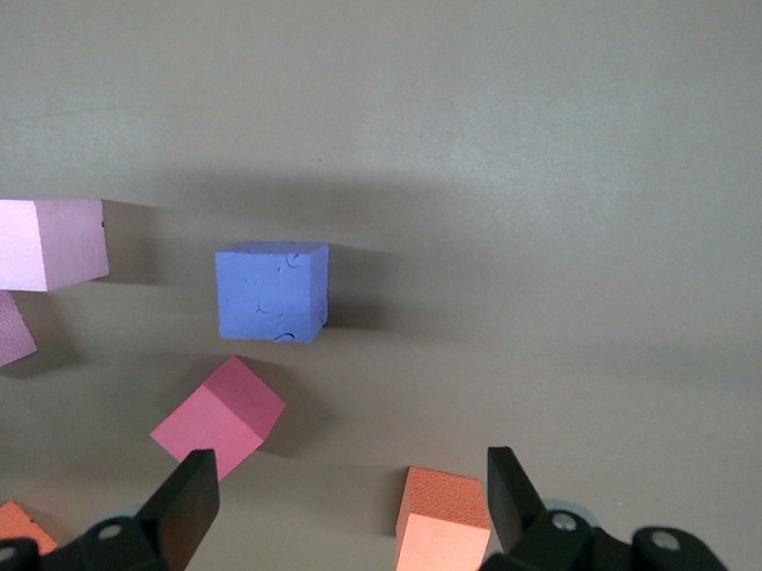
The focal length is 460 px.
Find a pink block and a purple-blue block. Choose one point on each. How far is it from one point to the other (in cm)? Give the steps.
Pink block: pixel (231, 413), depth ≈ 31.9 cm
Purple-blue block: pixel (270, 282), depth ≈ 29.6 cm
Gap across the image ≈ 9.7 cm
Depth gap = 31.9 − 29.6 = 2.3 cm
Straight-line distance = √(gap across the image² + depth gap²) = √(9.7² + 2.3²) = 10.0 cm
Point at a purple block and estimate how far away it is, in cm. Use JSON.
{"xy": [17, 344], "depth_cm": 36.4}
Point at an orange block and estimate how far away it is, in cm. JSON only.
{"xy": [443, 524], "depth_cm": 32.7}
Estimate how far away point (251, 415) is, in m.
0.332
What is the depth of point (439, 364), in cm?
36.3
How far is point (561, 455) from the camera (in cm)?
37.4
